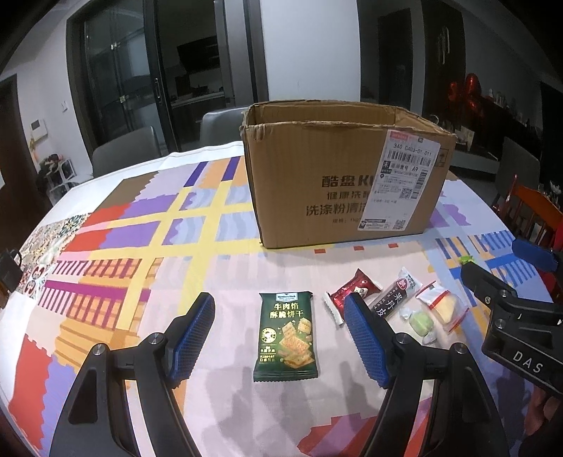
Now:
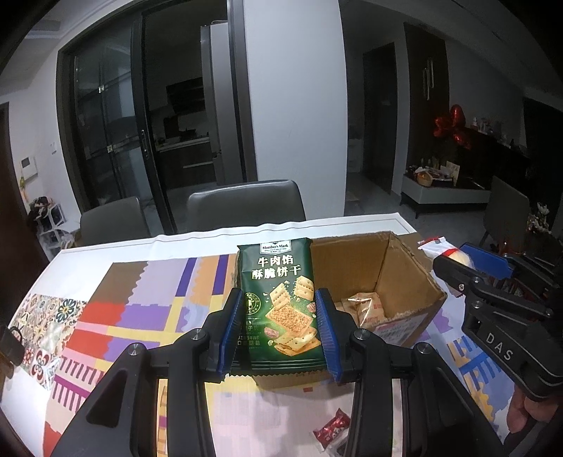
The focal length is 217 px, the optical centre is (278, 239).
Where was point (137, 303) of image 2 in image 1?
[143, 198]
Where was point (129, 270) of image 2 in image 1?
[139, 180]
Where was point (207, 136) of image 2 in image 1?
[220, 91]
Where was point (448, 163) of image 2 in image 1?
[462, 128]
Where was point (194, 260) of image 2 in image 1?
[205, 163]
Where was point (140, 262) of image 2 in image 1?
[151, 172]
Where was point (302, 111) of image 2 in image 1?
[316, 58]
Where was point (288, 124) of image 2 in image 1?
[301, 69]
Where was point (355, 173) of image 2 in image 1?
hidden
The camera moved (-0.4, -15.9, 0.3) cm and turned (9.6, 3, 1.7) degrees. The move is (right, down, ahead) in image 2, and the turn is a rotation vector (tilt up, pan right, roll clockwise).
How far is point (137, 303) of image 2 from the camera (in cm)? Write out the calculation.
Match in image 1: (143, 198)
Lens distortion: too large to triangulate
Estimated depth ≈ 40.1 cm
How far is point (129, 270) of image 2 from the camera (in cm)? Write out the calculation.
Match in image 1: (139, 180)
Lens distortion: too large to triangulate
Estimated depth ≈ 50.5 cm
